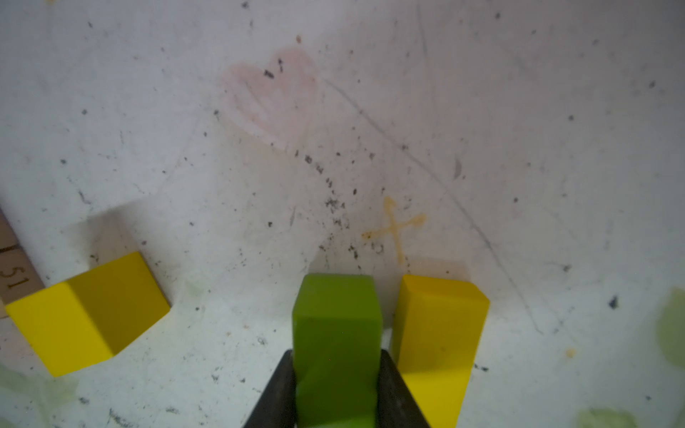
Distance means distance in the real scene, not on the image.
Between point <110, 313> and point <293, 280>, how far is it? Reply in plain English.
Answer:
From point <293, 280> to point <110, 313> it is 7 cm.
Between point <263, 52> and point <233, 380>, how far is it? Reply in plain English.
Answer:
From point <233, 380> to point <263, 52> it is 14 cm.
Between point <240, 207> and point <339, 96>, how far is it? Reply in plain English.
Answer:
From point <339, 96> to point <240, 207> it is 6 cm.
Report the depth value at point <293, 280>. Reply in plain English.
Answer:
Point <293, 280> lies at roughly 11 cm from the camera.
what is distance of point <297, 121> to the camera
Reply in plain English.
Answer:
The distance from the camera to point <297, 121> is 9 cm.
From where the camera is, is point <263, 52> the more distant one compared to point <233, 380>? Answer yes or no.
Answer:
No
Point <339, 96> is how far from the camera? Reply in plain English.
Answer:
By my estimate, point <339, 96> is 9 cm from the camera.
